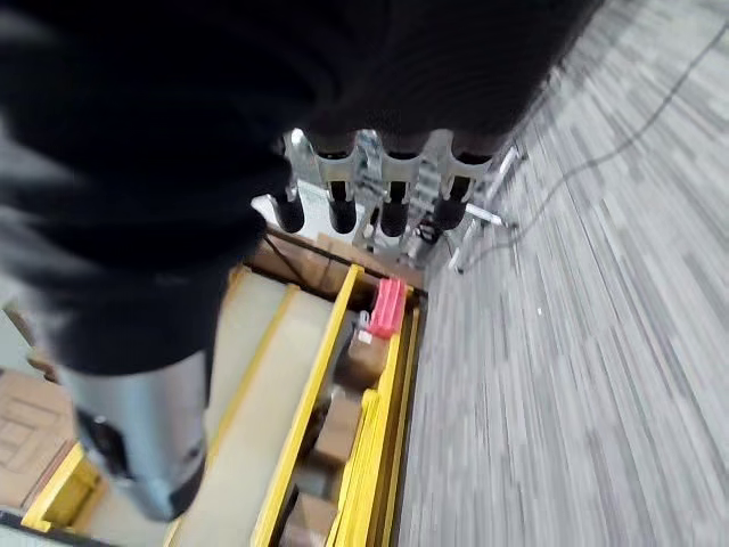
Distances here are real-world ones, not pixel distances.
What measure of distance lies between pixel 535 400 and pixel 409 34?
0.995 metres

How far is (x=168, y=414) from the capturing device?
3.33 inches

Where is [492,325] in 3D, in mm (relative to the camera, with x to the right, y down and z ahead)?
(476, 115, 1176)

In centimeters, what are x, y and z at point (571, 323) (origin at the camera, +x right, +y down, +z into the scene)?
(54.6, 8.0, 87.9)

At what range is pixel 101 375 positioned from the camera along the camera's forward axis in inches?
2.79

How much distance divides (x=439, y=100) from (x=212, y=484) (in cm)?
168.4

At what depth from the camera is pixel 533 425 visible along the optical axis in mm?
873

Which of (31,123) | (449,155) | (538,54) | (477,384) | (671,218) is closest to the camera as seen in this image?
(31,123)

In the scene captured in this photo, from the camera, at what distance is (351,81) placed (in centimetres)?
7.0

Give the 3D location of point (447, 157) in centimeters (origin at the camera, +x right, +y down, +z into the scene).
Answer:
(3.7, -4.9, 13.3)

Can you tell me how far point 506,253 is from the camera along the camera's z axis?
1291mm

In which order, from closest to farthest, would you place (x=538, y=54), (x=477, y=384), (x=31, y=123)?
(x=31, y=123) → (x=538, y=54) → (x=477, y=384)

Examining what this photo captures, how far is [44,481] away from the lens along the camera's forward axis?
1.198m

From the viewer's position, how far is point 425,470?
4.059 ft

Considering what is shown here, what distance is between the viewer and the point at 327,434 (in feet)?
4.810

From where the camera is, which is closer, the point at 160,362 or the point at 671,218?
the point at 160,362

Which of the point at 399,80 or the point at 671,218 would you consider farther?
the point at 671,218

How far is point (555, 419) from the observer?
830mm

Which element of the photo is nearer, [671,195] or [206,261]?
[206,261]

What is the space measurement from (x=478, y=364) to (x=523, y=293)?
264 mm

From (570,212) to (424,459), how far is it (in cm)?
93.3

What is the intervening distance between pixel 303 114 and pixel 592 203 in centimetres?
111.6

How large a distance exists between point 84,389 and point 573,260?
3.549 ft
